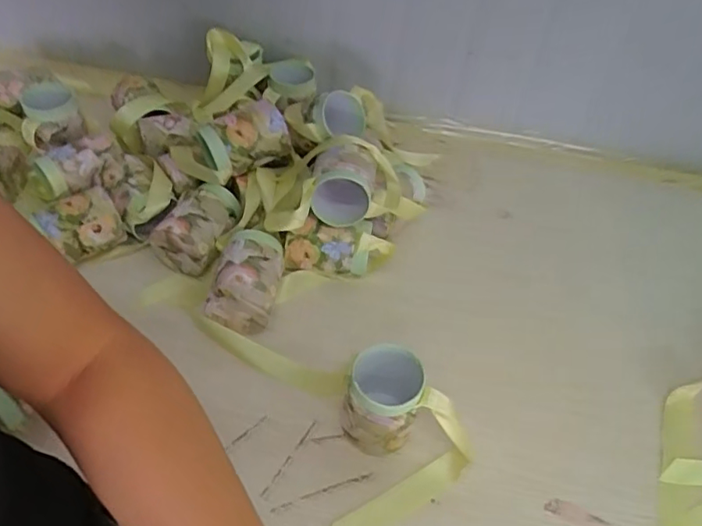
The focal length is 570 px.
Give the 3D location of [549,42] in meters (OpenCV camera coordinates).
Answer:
(0.331, -0.368, 0.949)

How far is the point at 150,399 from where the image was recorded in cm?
30.0

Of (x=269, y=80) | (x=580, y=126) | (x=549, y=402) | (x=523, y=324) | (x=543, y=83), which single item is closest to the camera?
(x=549, y=402)

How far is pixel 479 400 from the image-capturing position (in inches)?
23.42

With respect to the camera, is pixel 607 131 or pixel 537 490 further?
pixel 607 131

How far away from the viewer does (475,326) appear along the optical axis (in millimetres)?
658

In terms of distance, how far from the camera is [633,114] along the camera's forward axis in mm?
1076

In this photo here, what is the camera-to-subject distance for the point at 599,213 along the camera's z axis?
81.0cm

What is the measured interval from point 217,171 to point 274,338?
0.21 m

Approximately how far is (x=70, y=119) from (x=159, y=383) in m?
0.57

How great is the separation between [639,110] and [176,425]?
3.491 ft

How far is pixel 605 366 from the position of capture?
0.63 metres

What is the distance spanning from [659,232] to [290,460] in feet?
1.95

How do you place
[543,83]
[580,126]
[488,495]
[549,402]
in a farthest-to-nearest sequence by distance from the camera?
[580,126], [543,83], [549,402], [488,495]

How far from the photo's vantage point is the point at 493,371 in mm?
618

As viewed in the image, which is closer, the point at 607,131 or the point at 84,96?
the point at 84,96

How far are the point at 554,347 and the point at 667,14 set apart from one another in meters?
0.56

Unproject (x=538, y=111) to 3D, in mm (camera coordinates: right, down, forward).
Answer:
(374, -303, 1135)

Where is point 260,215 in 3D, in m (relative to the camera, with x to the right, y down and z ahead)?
(-0.110, -0.058, 0.686)

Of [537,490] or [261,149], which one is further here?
[261,149]

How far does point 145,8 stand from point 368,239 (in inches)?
20.70

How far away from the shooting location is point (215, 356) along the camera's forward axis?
599 mm

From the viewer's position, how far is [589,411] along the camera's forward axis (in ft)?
1.97
